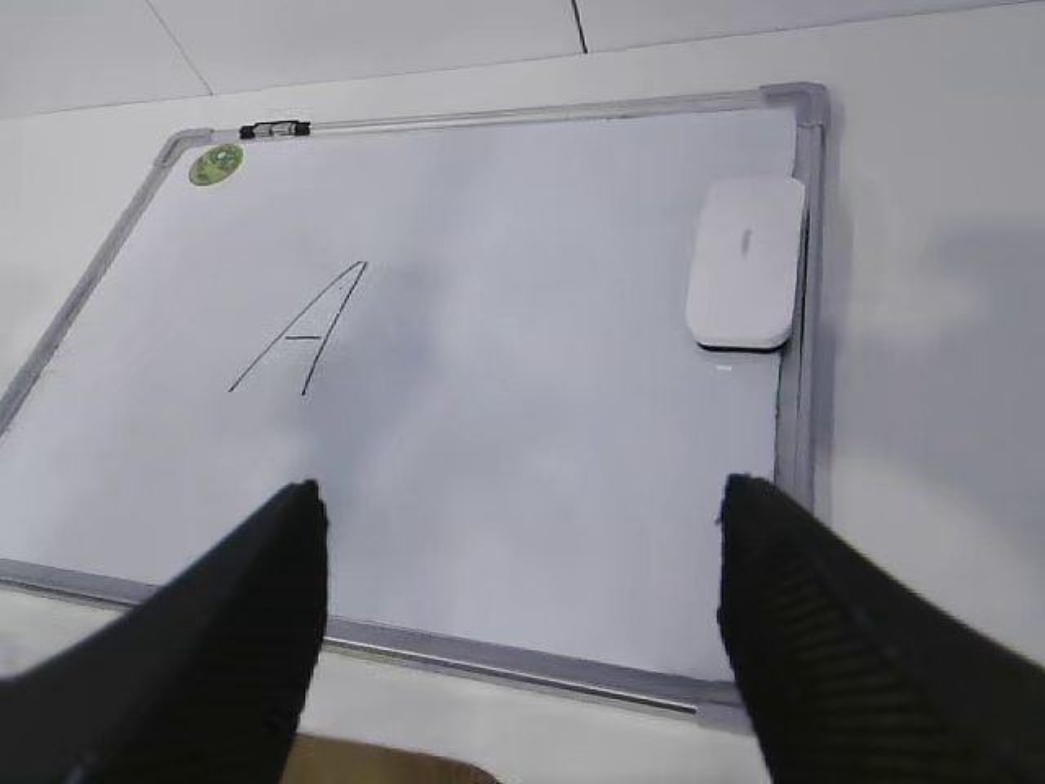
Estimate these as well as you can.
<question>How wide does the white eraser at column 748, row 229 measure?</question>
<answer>about 61 millimetres</answer>
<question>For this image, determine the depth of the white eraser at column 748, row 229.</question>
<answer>about 500 millimetres</answer>
